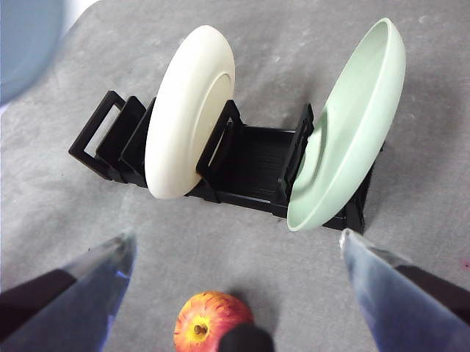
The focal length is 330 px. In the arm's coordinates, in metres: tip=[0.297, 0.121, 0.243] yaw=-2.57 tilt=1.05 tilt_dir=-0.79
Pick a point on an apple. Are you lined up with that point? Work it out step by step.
Apple: at (211, 322)
Going straight down, the gripper lands at: (318, 344)
Error right in the picture ≈ -0.084 m
Error up in the picture ≈ 0.011 m
Picture right, in the arm's axes = (cos(yaw), sin(yaw)) = (cos(-2.57), sin(-2.57)) = (-0.841, -0.541)
Picture up, in the arm's axes = (-sin(yaw), cos(yaw)) = (0.541, -0.841)
Move = error right · picture right + error up · picture up = -0.084 · (-0.841, -0.541) + 0.011 · (0.541, -0.841) = (0.077, 0.036) m
New position = tip + move = (0.297, 0.121) + (0.077, 0.036) = (0.374, 0.157) m
Length of the move = √(0.077² + 0.036²) = 0.085 m
Lined up (within 0.02 m)? 0.085 ≥ 0.02, so no
